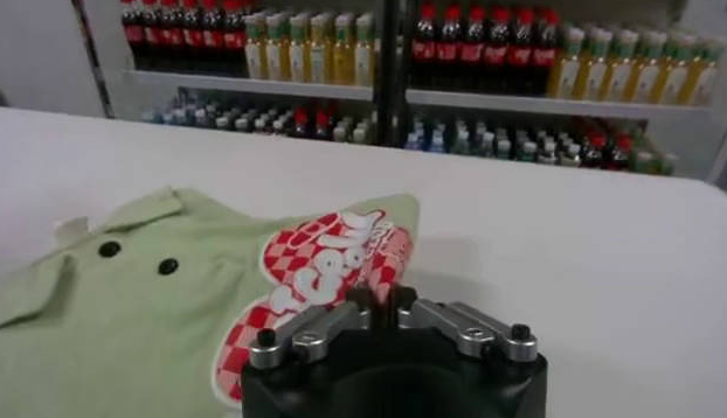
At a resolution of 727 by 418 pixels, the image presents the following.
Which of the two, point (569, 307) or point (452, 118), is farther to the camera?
point (452, 118)

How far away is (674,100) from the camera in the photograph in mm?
1106

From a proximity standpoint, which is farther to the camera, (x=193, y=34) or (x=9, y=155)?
(x=193, y=34)

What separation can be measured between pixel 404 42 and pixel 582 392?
1127 mm

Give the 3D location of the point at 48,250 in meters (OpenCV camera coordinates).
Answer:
(-0.278, 0.037, 0.344)

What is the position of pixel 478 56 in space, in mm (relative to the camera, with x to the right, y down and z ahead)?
(349, -462, 1165)

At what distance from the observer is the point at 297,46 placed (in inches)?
48.92

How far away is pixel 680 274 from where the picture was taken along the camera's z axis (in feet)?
1.110

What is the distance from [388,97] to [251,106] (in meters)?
0.672

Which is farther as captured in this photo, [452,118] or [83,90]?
[83,90]

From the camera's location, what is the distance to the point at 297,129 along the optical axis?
135.1cm

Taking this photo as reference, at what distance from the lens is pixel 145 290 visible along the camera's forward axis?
0.301m

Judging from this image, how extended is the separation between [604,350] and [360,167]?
1.115ft

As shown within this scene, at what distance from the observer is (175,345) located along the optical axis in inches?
10.25

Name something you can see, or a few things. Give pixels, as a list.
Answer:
- checked graphic [326, 272]

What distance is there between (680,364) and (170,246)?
0.405 meters

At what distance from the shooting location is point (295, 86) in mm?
1264

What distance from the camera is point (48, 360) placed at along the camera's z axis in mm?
251
